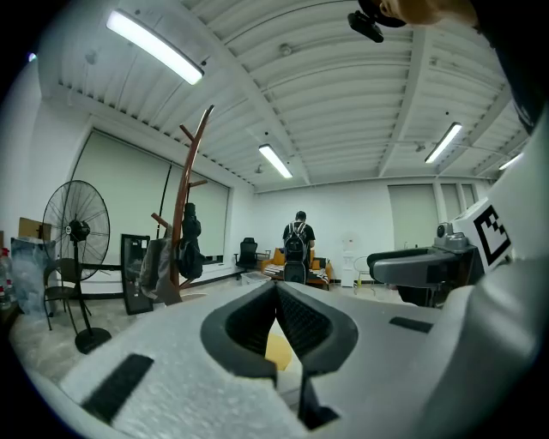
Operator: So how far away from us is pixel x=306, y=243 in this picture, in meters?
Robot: 1.790
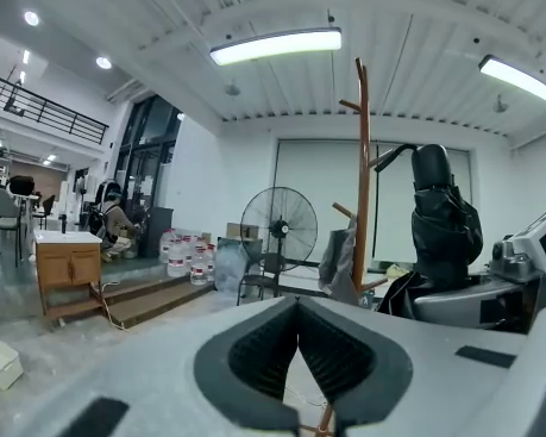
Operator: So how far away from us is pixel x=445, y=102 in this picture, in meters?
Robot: 1.507
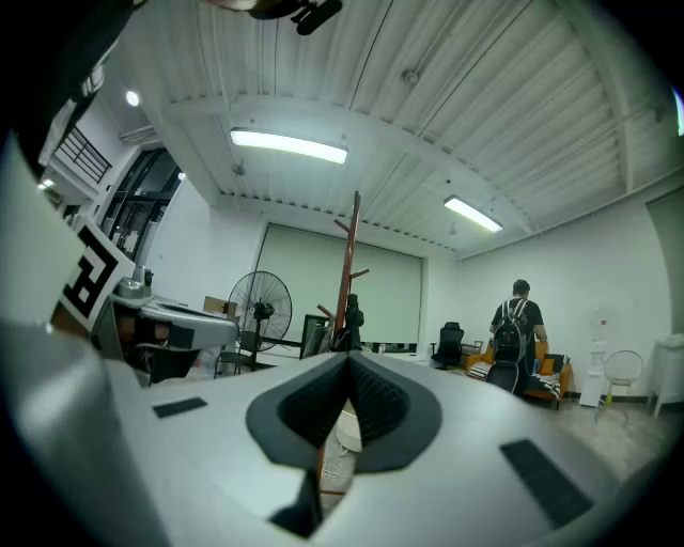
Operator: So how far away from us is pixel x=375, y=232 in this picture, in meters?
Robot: 3.233
